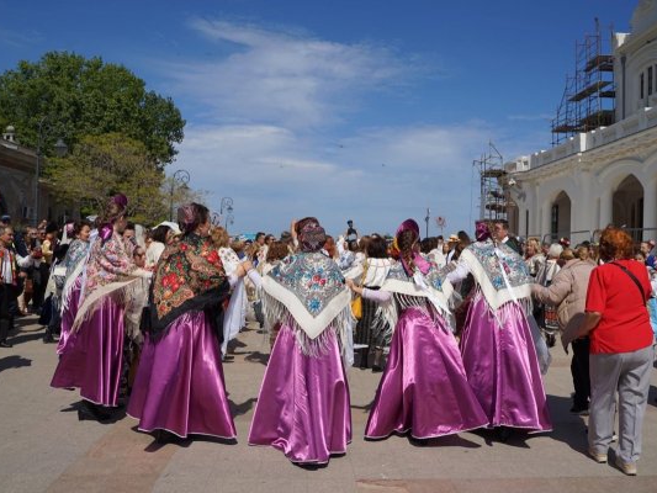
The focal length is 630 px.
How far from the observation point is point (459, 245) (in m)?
10.4

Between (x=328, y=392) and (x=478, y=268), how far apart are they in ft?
6.04

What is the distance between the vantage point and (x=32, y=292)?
14.2 m

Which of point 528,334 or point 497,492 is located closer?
point 497,492

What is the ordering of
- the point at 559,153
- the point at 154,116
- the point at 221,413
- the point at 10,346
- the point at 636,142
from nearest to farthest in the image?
the point at 221,413
the point at 10,346
the point at 636,142
the point at 559,153
the point at 154,116

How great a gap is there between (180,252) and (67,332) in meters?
2.42

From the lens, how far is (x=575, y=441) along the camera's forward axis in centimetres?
560

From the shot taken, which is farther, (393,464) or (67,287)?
(67,287)

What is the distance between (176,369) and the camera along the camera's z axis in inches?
202

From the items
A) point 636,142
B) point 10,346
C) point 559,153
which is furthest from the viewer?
point 559,153

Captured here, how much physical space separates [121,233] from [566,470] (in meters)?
4.56

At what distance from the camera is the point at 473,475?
15.4 ft

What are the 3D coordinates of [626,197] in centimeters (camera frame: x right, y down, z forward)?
(1260, -205, 2624)

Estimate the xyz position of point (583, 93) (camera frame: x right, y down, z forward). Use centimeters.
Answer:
(1237, -744, 3015)

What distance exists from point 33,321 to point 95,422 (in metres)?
8.34

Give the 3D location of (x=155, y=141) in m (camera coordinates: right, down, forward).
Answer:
(-11.98, -7.31, 43.62)

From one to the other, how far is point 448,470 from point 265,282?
2.09m

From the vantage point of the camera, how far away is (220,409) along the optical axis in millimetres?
5229

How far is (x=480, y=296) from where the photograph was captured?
5.73 meters

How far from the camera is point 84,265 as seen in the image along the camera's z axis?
6.78 m

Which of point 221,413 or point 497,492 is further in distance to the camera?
point 221,413

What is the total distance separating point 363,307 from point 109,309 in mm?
3865

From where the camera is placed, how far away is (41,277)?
13837mm
